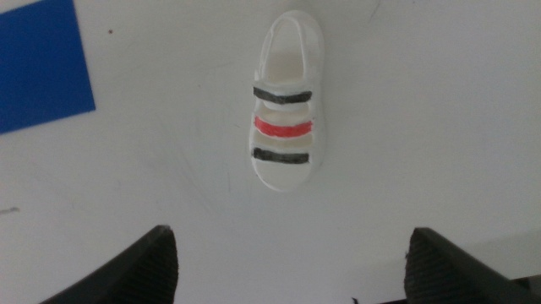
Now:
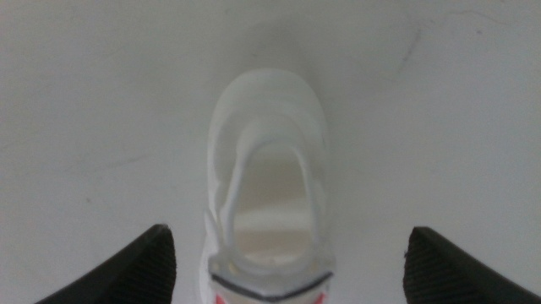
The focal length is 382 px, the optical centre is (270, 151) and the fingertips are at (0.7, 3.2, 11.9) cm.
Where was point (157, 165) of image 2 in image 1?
[236, 68]
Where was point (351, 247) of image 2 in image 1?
[341, 128]
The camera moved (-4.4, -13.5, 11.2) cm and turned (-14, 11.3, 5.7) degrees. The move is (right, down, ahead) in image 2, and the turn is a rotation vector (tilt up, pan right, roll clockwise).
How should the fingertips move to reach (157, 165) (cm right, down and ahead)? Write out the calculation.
In image 1: (236, 68)
Lens distortion: small
With the camera's turn undone = (236, 68) rotated by (14, -11.3, -5.7) degrees = (136, -35)
Disparity in y = -35 − 165 = -200 px
Pixels from centre = -35 − 151 = -186 px
Depth = (focal length × move down − pixels from centre × move ahead) ÷ disparity = (382 × (-13.5) − (-186) × 11.2) ÷ (-200) = (-5157 − (-2083.2)) ÷ (-200) = -3073.8 ÷ (-200) = 15.4 cm
Right of the camera = (x − centre x) × depth ÷ focal length = (157 − 270) × 15.4 ÷ 382 = -4.6 cm
Down from the camera = (y − centre y) × depth ÷ focal length = (165 − 151) × 15.4 ÷ 382 = 0.6 cm
Offset = (right, down, depth) − fingertips = (-4.6, 0.6, 15.4) − (0.7, 3.2, 11.9) = (-5.3, -2.6, 3.5) cm
Between the fingers? no
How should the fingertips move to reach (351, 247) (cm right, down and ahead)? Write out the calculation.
In image 1: (341, 128)
Lens distortion: small
With the camera's turn undone = (341, 128) rotated by (14, -11.3, -5.7) degrees = (259, 29)
Disparity in y = 29 − 247 = -218 px
Pixels from centre = 29 − 151 = -122 px
Depth = (focal length × move down − pixels from centre × move ahead) ÷ disparity = (382 × (-13.5) − (-122) × 11.2) ÷ (-218) = (-5157 − (-1366.4)) ÷ (-218) = -3790.6 ÷ (-218) = 17.4 cm
Right of the camera = (x − centre x) × depth ÷ focal length = (351 − 270) × 17.4 ÷ 382 = 3.7 cm
Down from the camera = (y − centre y) × depth ÷ focal length = (247 − 151) × 17.4 ÷ 382 = 4.4 cm
Offset = (right, down, depth) − fingertips = (3.7, 4.4, 17.4) − (0.7, 3.2, 11.9) = (3.0, 1.2, 5.5) cm
Between the fingers? no
